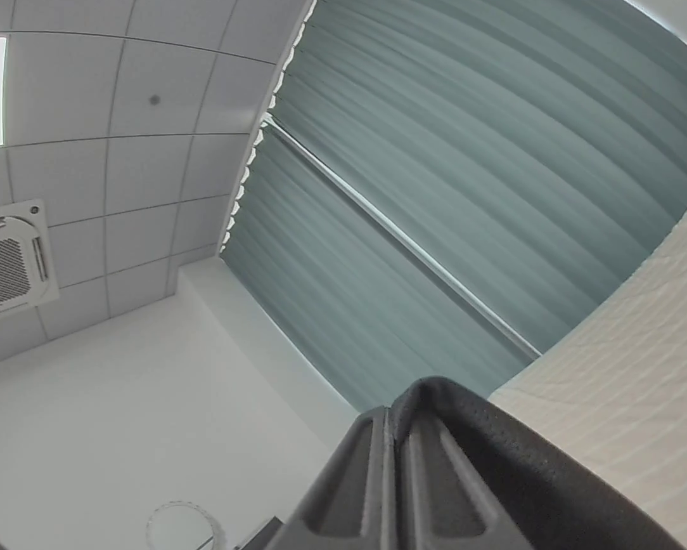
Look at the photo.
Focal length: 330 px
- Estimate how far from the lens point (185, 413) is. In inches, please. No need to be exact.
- About 101 inches
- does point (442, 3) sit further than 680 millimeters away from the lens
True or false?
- True
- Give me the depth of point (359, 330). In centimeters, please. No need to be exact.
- About 250 centimeters
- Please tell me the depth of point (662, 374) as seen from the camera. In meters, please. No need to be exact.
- About 0.56 meters
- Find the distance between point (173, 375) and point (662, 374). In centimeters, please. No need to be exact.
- About 319 centimeters
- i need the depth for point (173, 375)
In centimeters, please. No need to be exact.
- About 273 centimeters
